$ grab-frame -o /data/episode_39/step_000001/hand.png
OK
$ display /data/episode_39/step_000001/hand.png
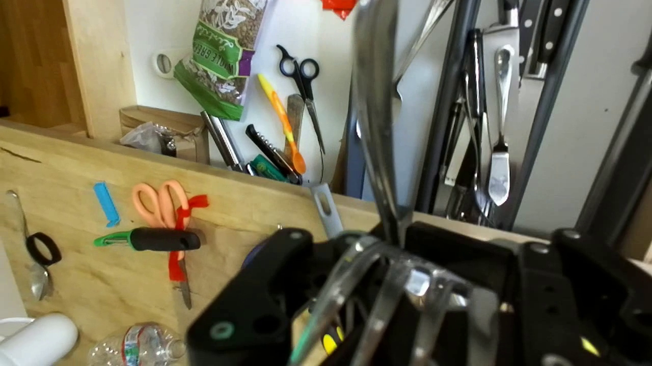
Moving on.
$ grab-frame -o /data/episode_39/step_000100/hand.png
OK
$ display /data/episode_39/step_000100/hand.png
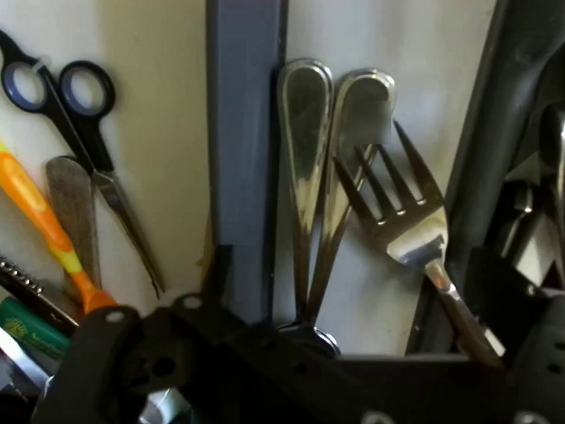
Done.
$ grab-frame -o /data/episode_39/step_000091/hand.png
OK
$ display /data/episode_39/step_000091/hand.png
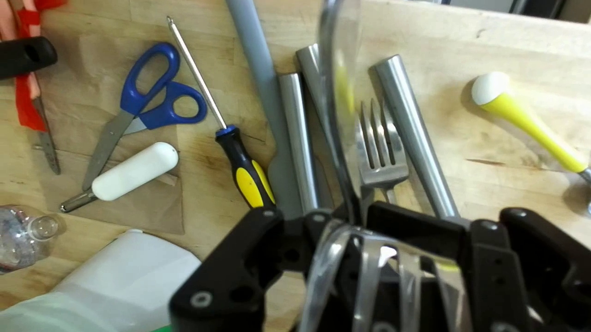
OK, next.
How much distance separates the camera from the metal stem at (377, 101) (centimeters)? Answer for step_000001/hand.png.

12.4

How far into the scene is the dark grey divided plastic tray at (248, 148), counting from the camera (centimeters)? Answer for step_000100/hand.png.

18.8

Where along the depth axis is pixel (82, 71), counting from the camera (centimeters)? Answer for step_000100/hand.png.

21.3

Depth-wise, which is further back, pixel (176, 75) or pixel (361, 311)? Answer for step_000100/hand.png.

pixel (361, 311)

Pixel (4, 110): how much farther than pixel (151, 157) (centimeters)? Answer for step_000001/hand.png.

156.8

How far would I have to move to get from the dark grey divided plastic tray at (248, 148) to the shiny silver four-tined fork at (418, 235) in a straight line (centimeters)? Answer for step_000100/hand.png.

9.5

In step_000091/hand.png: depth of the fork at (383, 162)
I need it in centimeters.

29.8

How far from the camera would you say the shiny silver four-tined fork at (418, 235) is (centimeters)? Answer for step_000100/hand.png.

21.5

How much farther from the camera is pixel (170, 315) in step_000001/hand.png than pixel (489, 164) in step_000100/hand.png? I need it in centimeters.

35.8

